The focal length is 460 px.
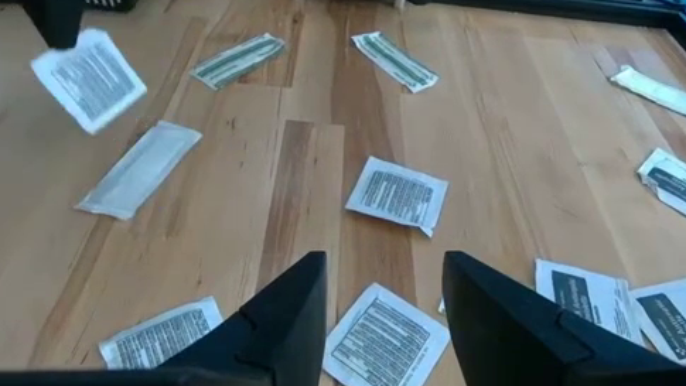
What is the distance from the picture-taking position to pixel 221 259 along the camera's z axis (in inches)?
10.19

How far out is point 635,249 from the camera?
29.3 cm

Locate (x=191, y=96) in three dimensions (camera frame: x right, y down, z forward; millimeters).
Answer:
(-116, -74, 352)

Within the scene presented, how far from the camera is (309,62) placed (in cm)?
39.9

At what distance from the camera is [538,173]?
332mm

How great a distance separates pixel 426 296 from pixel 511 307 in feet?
0.613

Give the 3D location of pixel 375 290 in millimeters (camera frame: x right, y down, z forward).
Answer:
(18, 54, 255)

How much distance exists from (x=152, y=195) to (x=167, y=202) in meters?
0.011

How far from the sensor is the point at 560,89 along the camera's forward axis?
410mm

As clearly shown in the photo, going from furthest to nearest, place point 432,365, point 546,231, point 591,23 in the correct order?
1. point 591,23
2. point 546,231
3. point 432,365

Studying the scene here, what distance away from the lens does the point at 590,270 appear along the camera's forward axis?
0.278 metres

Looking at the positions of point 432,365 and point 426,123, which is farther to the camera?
point 426,123

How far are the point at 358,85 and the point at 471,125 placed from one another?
0.322ft

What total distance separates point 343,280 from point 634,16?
480 millimetres

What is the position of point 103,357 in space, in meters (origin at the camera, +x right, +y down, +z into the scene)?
(-0.113, 0.078, 0.217)

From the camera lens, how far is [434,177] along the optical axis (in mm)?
320

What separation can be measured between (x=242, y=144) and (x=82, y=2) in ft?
0.411

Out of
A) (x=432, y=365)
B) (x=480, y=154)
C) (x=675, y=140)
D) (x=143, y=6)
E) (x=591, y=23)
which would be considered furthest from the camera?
(x=591, y=23)

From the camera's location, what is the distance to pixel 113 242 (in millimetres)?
260

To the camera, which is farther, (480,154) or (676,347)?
(480,154)

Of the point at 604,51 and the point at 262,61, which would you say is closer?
the point at 262,61

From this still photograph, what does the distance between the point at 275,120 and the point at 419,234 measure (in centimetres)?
13.9

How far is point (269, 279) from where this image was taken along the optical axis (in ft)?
0.832
